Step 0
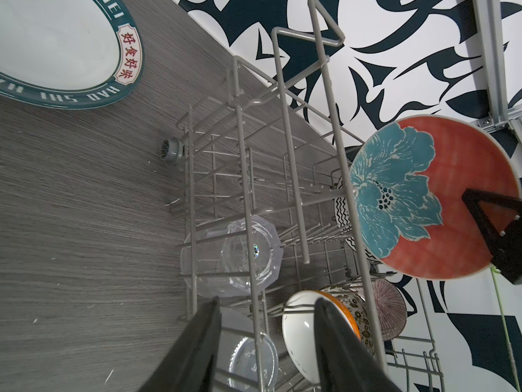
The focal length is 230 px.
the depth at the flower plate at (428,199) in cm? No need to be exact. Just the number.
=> 34
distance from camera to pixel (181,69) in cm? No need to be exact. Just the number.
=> 37
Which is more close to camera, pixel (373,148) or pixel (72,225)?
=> pixel (72,225)
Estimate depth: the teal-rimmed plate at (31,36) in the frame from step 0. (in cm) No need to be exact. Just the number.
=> 24
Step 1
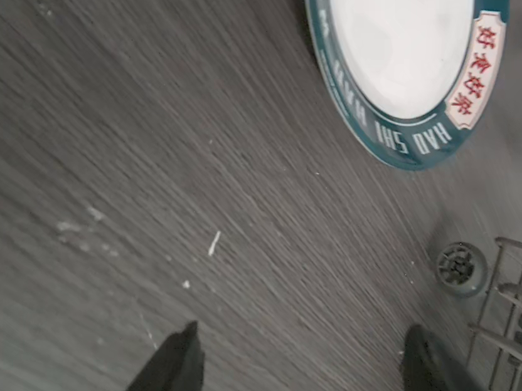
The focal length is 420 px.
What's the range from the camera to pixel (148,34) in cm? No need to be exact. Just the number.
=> 15
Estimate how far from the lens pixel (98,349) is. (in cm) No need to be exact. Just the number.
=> 16
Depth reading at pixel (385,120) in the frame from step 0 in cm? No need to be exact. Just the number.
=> 71
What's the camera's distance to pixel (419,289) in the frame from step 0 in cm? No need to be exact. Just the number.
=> 70
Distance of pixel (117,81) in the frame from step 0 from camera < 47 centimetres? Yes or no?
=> Yes
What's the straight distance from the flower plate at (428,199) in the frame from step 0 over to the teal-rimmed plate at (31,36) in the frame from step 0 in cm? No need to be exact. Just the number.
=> 52
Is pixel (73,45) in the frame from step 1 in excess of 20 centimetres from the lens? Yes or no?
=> No
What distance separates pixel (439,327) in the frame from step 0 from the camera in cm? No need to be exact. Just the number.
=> 65
